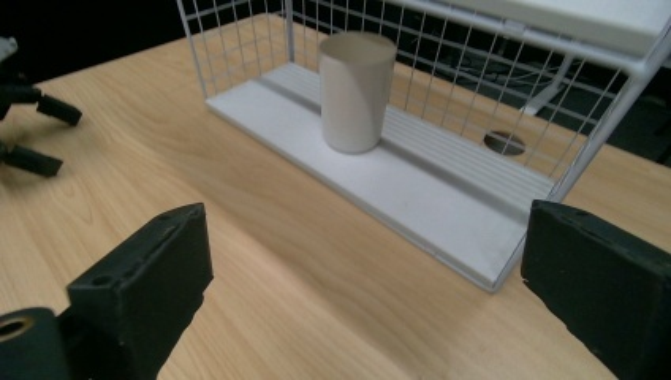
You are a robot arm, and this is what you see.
Please tell me the depth of the white cup as seen from the camera.
A: 15.9 centimetres B: 34.5 centimetres
=> B
I'd like the real length of the white cup, please.
A: 11.9 centimetres B: 5.6 centimetres
=> A
What's the white cup's width?
A: 6.6 centimetres B: 3.4 centimetres
=> A
